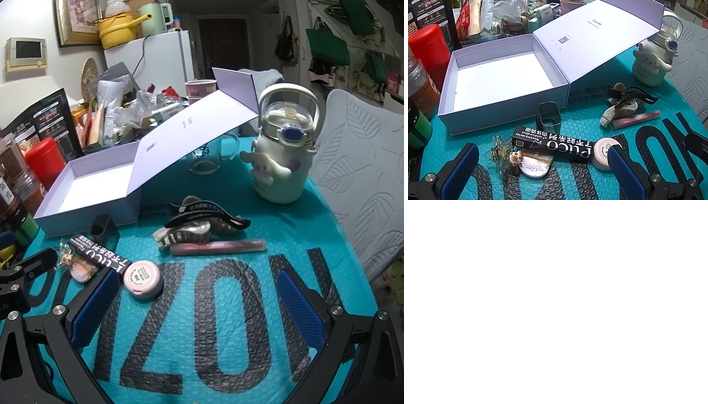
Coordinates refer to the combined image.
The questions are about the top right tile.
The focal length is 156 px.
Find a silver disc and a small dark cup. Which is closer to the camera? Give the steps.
Silver disc: pixel (535, 167), depth ≈ 20.2 cm
Small dark cup: pixel (548, 118), depth ≈ 24.1 cm
Depths: 20.2 < 24.1
Closer: silver disc
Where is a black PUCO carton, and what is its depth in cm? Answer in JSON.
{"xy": [552, 143], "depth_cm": 20.7}
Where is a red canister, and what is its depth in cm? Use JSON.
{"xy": [425, 49], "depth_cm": 25.2}
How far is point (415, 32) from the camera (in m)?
0.249
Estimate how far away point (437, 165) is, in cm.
20.5
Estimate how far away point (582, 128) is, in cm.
25.9
